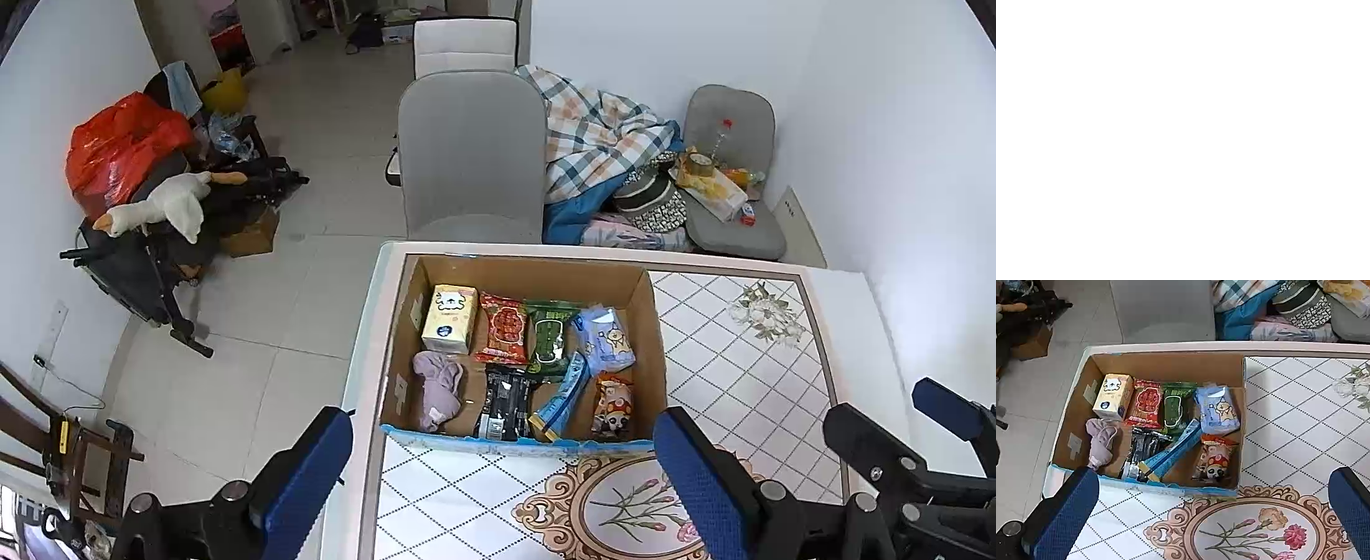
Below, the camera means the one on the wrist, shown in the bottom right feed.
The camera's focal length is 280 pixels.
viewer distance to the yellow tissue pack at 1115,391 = 55 centimetres
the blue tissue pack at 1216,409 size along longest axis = 10 centimetres
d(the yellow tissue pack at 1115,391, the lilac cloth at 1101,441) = 11 centimetres
